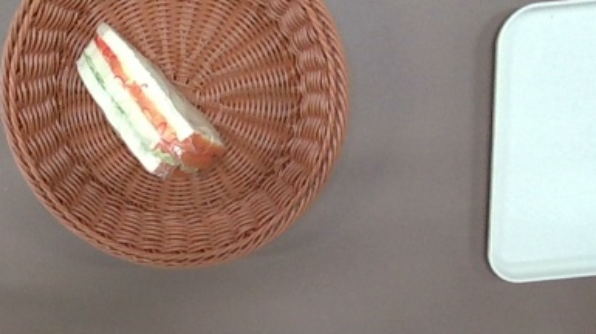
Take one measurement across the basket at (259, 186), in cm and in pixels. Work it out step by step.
Physical size ≈ 28.9 cm
Opposite edges: (0, 89), (347, 89)
Size in pixels = 347 - 0 = 347 px
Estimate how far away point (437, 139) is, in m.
0.567
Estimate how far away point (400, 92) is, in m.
0.553
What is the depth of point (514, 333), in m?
0.631
